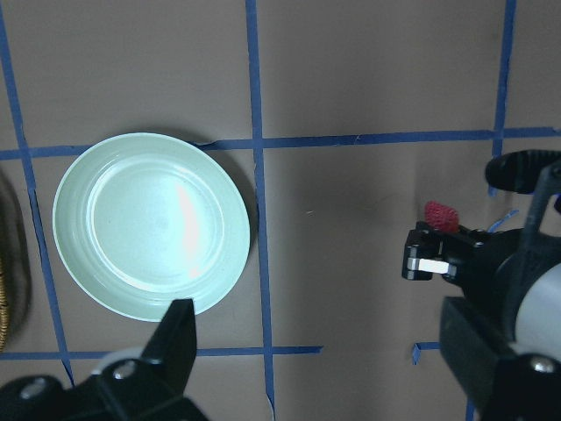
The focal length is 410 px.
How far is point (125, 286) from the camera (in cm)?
43.9
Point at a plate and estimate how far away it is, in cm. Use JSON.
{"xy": [151, 224], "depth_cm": 42.6}
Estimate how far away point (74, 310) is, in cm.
45.8
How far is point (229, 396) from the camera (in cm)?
48.4
